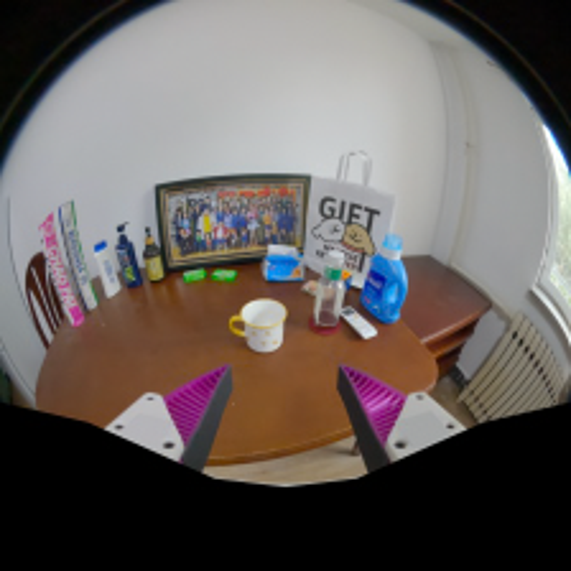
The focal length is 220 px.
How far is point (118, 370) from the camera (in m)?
0.39
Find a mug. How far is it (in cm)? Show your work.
Location: (263, 335)
Edges: (244, 305), (282, 343)
Size in the image = sqrt((282 - 244)**2 + (343 - 305)**2) = 54 px
Physical size ~ 12.3 cm
Distance = focal length * physical size / size in the image = 220 * 12.3 / 54 = 50.1 cm
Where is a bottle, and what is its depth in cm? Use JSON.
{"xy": [386, 289], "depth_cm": 57.0}
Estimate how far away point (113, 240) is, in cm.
70.7
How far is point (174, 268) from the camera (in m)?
0.78
